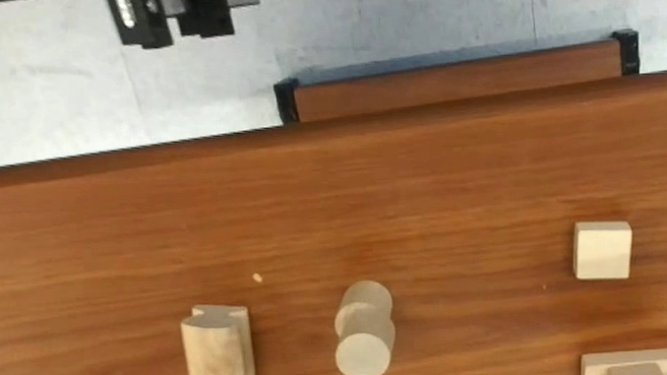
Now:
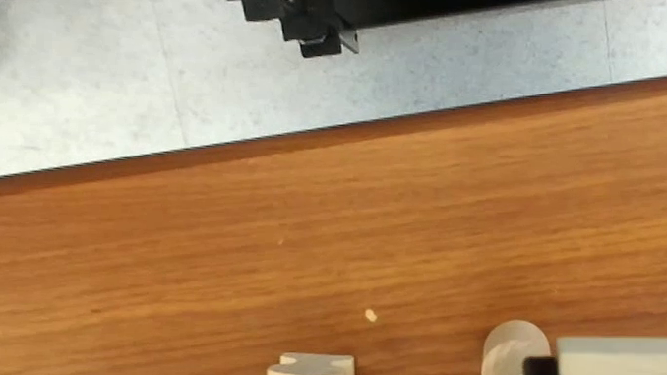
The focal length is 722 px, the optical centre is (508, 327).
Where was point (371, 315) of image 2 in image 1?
[258, 278]
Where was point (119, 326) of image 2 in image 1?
[68, 286]
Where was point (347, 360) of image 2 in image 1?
[242, 311]
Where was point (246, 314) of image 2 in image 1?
[164, 277]
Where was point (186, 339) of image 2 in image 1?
[120, 295]
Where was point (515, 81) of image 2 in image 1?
out of view
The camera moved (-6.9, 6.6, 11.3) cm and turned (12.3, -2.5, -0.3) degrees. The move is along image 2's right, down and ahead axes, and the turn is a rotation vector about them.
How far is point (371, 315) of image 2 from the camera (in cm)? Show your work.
In image 1: (258, 278)
Lens distortion: small
Corrected for the turn = (258, 278) rotated by (-12.3, 2.5, 0.3) degrees = (291, 432)
Shift in y = 432 - 315 = 117 px
Pixels from centre = 432 - 327 = 105 px
Depth = (focal length · move down - pixels from centre · move ahead) / shift = (722 · 6.6 - 105 · 11.3) / 117 = (4765.2 - 1186.5) / 117 = 3578.7 / 117 = 30.6 cm
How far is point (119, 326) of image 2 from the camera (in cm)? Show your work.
In image 1: (68, 286)
Lens distortion: small
Corrected for the turn = (68, 286) rotated by (-12.3, 2.5, 0.3) degrees = (106, 439)
Shift in y = 439 - 326 = 113 px
Pixels from centre = 439 - 327 = 112 px
Depth = (focal length · move down - pixels from centre · move ahead) / shift = (722 · 6.6 - 112 · 11.3) / 113 = (4765.2 - 1265.6) / 113 = 3499.6 / 113 = 31.0 cm
